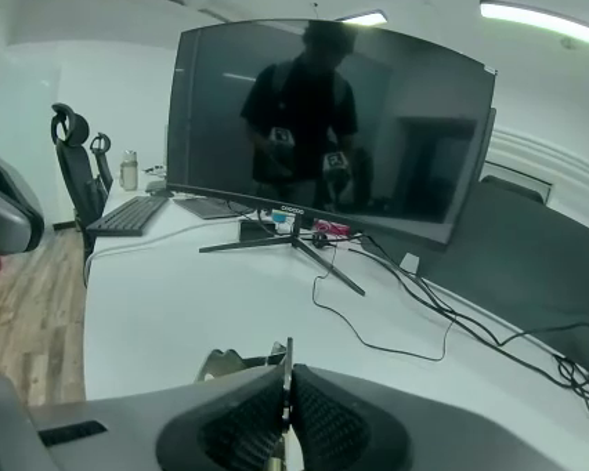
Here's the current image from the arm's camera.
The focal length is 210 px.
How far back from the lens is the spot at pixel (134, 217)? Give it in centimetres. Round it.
50cm
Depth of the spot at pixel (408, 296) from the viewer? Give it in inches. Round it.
15in
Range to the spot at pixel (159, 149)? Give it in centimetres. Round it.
265cm
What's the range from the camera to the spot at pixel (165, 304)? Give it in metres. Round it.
0.24m
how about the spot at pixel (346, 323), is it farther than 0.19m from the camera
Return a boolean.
true
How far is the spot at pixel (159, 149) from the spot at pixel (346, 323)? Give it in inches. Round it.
134in
